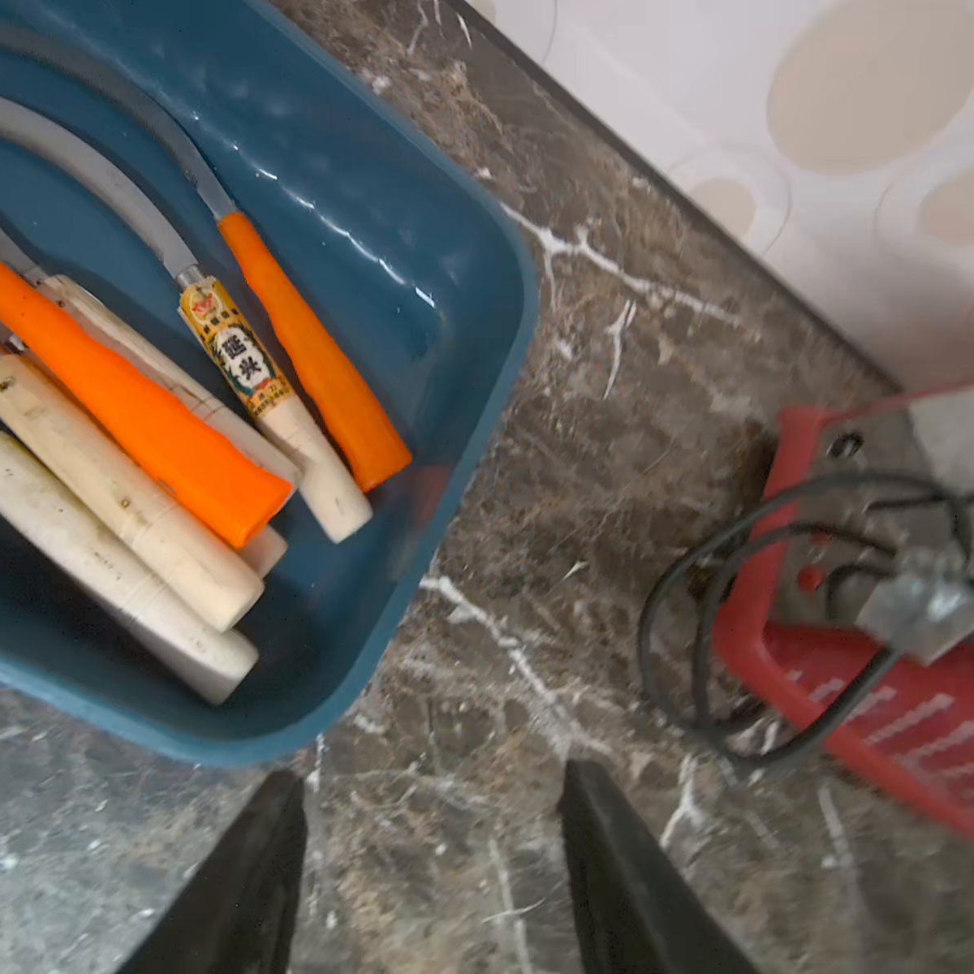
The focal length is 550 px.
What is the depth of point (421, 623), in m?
0.283
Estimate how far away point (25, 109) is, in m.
0.251
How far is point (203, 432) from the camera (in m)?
0.216
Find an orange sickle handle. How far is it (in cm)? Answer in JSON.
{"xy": [358, 424], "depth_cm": 26.2}
